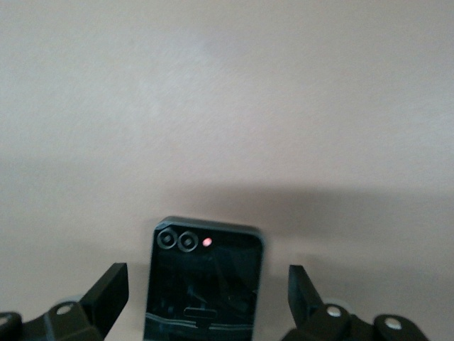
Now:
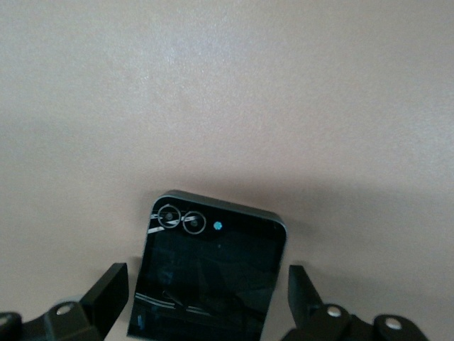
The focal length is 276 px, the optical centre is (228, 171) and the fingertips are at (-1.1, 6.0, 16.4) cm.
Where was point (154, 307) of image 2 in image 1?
[162, 324]
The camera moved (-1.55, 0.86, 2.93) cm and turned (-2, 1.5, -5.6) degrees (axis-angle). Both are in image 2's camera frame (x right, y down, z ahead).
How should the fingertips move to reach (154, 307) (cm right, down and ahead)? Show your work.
Match in image 1: (162, 324)
Lens distortion: small
Corrected for the turn = (162, 324) rotated by (2, -1.5, 5.6) degrees = (142, 305)
Parallax in x = 142 − 154 = -12 px
Pixels from centre = 142 − 228 = -86 px
Depth = (focal length × move right − pixels from centre × move ahead) / parallax = (276 × (-1.55) − (-86) × 2.93) / (-12) = (-427.8 − (-251.98)) / (-12) = -175.82 / (-12) = 14.7 cm
Right of the camera = (x − centre x) × depth / focal length = (154 − 228) × 14.7 / 276 = -3.9 cm
Down from the camera = (y − centre y) × depth / focal length = (307 − 171) × 14.7 / 276 = 7.2 cm
Offset = (right, down, depth) − fingertips = (-3.9, 7.2, 14.7) − (-1.1, 6.0, 16.4) = (-2.8, 1.2, -1.7) cm
Between the fingers? maybe
